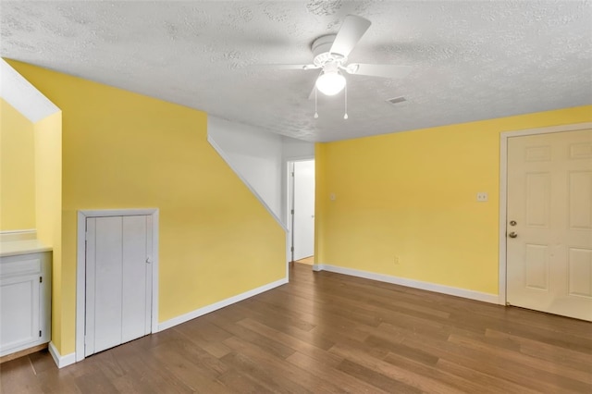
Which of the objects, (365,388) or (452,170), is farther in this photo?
(452,170)

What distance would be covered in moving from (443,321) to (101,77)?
4.11m

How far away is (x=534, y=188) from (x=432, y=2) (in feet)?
9.86

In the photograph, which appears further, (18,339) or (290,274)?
(290,274)

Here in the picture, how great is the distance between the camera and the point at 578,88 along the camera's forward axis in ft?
8.19

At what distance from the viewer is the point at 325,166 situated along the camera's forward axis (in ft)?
16.9

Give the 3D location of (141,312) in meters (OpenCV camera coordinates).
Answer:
(-1.50, 1.12, 2.68)

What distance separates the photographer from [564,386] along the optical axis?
2.01 m

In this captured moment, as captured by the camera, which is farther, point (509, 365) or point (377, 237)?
point (377, 237)

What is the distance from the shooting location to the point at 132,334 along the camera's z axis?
8.59 feet

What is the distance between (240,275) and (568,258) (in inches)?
152

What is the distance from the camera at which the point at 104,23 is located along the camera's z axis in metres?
1.58

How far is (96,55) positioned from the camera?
6.37 ft

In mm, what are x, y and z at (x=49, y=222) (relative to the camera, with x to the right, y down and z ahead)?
(-2228, 230, 2484)

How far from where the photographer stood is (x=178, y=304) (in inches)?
116

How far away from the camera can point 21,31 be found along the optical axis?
1652mm

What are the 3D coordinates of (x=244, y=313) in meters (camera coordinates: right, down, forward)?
(-0.60, 1.37, 3.21)

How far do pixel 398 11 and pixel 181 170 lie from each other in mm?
2472

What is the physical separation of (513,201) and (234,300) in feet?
12.2

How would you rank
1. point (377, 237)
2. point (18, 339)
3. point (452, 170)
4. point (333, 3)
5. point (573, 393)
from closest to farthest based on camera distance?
point (333, 3) → point (573, 393) → point (18, 339) → point (452, 170) → point (377, 237)

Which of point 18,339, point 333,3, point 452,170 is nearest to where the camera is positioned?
point 333,3

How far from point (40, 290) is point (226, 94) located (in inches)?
93.7

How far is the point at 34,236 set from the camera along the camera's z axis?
2877 millimetres
